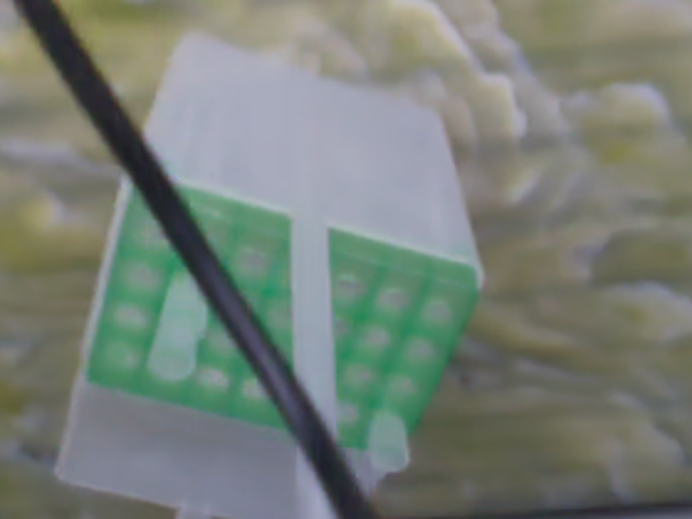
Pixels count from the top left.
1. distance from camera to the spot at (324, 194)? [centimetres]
38.3 centimeters.
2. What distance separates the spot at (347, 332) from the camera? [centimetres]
38.4 centimeters.
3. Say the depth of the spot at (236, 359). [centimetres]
38.9 centimeters.
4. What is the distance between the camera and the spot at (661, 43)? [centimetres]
47.0 centimeters.
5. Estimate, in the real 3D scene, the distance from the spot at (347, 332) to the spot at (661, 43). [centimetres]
19.4 centimeters.
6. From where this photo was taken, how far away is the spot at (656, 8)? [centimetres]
46.1 centimeters.
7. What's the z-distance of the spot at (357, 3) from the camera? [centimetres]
46.0 centimeters.
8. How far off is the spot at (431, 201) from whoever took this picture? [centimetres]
40.5 centimeters.
